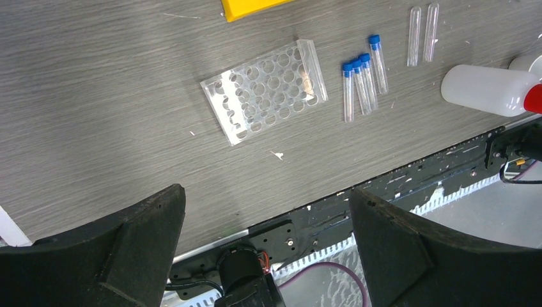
right or left: the white squeeze bottle position relative to gripper in the photo?
Answer:
Right.
Left or right: which lateral move takes the gripper toward the lid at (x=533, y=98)?
Answer:
Right.
Would the fingertips end up short of the lid if the gripper moved forward exactly 9 cm?
Answer:
Yes.
